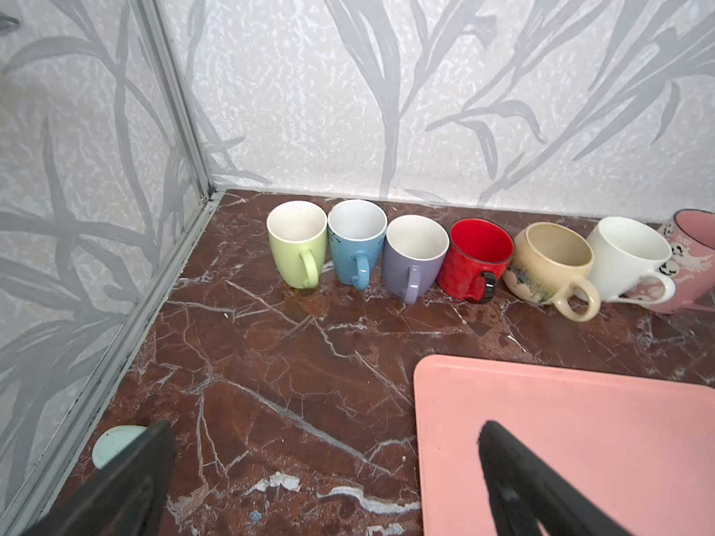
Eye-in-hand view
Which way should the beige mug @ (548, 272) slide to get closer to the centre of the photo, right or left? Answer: left
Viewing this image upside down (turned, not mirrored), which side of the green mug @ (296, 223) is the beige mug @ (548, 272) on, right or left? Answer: left
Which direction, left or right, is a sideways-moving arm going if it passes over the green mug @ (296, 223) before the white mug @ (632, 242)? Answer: right
